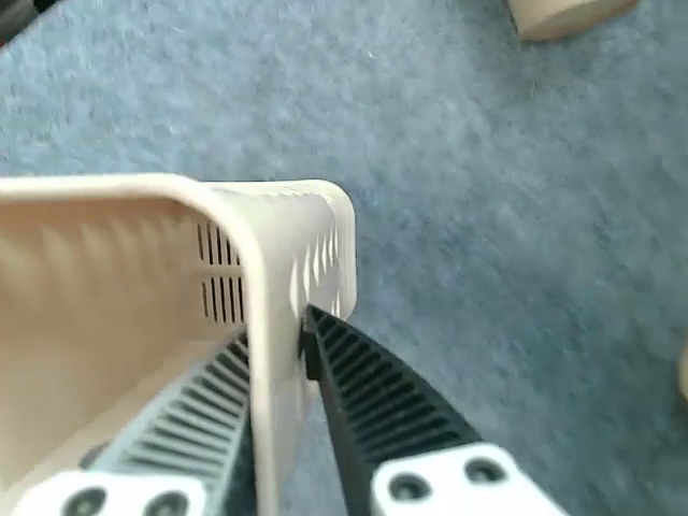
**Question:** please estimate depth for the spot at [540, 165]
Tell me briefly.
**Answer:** Its depth is about 0.246 metres.

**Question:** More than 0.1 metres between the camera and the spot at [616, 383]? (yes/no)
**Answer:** Yes

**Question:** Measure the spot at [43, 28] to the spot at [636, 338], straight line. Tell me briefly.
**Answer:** Close to 0.337 metres.

